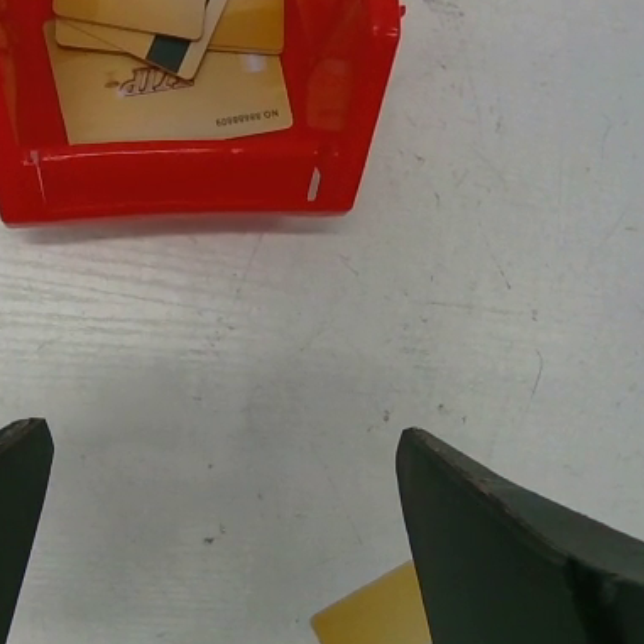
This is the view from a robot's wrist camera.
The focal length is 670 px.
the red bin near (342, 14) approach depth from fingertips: 0.133 m
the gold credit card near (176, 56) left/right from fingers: left: 0.022 m
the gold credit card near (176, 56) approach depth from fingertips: 0.161 m
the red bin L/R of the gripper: right
